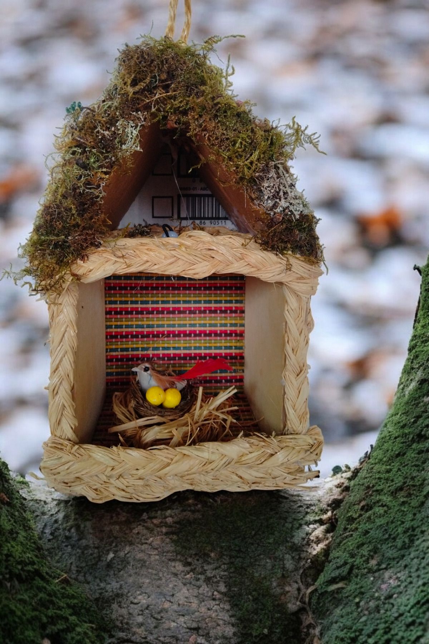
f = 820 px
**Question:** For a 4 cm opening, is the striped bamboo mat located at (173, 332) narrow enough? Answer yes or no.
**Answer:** no

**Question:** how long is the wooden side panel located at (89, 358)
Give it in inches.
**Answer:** 3.6

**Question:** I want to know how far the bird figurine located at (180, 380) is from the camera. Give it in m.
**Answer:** 0.481

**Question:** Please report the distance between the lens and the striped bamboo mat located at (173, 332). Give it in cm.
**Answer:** 53.5

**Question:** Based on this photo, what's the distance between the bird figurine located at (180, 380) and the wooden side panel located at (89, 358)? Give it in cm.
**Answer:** 5.6

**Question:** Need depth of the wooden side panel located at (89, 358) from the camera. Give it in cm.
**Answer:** 46.1

